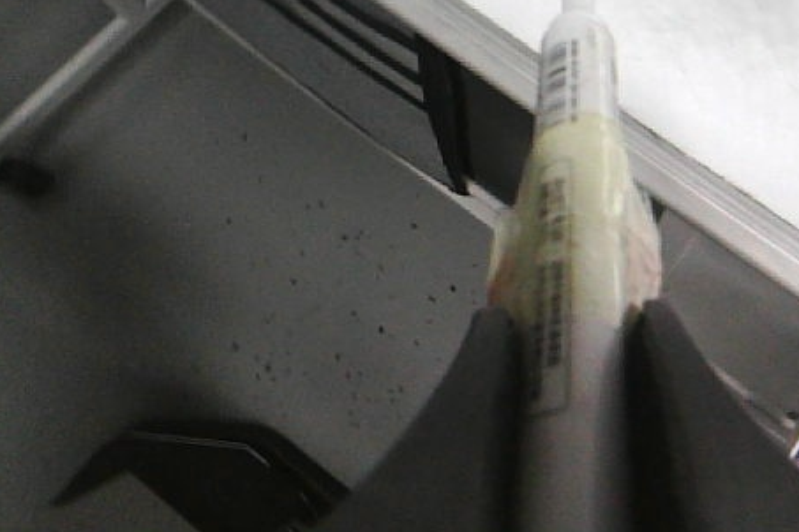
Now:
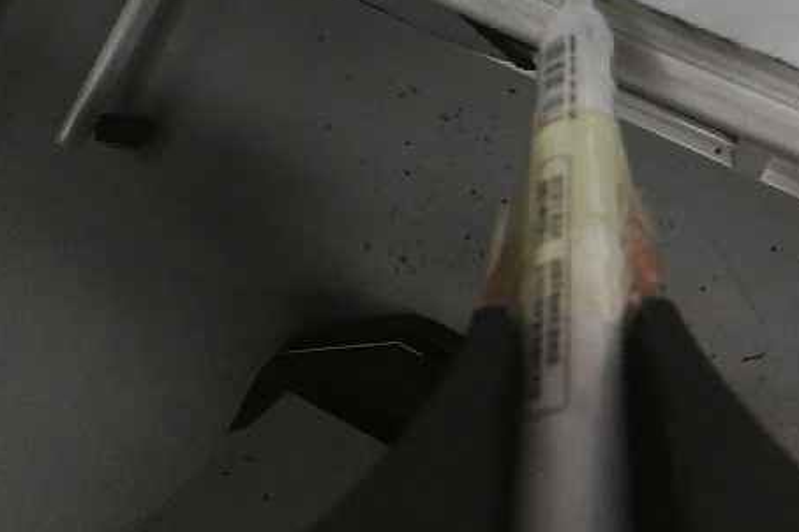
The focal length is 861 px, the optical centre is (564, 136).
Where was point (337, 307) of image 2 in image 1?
[186, 401]
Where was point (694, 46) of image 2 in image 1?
[656, 149]
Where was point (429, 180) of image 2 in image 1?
[314, 293]
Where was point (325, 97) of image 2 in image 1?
[234, 193]
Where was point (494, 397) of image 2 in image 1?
on the gripper
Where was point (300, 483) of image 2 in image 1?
out of view
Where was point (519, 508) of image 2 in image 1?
on the gripper
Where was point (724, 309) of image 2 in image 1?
hidden
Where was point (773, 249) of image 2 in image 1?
hidden
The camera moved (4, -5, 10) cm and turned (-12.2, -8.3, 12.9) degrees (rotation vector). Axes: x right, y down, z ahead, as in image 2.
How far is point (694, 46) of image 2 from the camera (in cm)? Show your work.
Match in image 1: (656, 149)
Lens distortion: small
Corrected for the turn = (656, 149) rotated by (12.2, 8.3, -12.9) degrees = (767, -74)
Shift in y = -74 - 46 = -120 px
Pixels from centre = -74 - 136 = -210 px
Depth = (focal length · move down - pixels from centre · move ahead) / shift = (861 · (-5) - (-210) · 10) / (-120) = (-4305 - (-2100)) / (-120) = -2205 / (-120) = 18.4 cm
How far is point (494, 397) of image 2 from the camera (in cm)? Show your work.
Match in image 1: it moves with the camera, so can't triangulate
Depth by eye ≈ 8.9 cm
